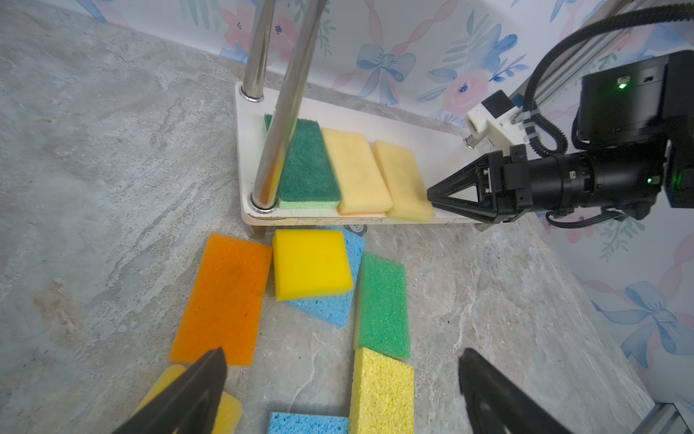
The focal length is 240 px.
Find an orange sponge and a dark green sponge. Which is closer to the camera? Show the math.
Orange sponge: pixel (220, 321), depth ≈ 22.8 cm
Dark green sponge: pixel (307, 188), depth ≈ 26.1 cm
Depths: 22.8 < 26.1
Closer: orange sponge
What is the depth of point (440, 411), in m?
0.296
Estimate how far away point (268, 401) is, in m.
0.232
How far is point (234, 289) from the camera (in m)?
0.246
